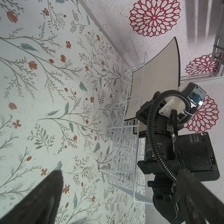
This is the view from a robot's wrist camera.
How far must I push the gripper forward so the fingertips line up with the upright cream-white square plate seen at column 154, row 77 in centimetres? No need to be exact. 37 cm.
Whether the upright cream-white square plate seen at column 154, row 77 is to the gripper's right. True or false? True.
